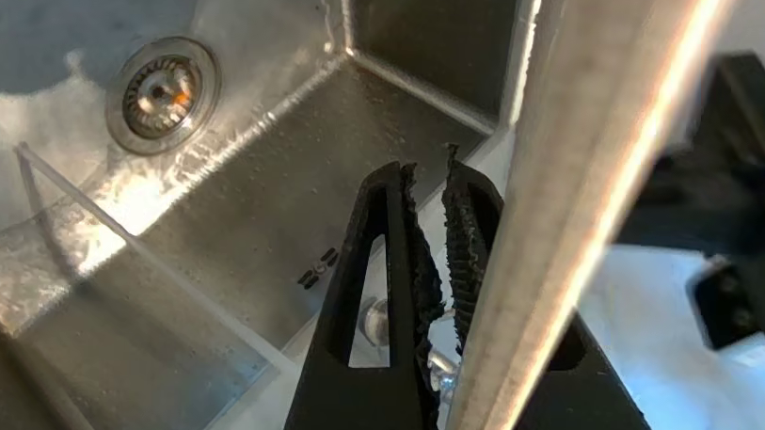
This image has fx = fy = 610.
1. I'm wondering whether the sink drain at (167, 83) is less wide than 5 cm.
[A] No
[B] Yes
A
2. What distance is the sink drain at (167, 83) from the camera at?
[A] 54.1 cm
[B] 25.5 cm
A
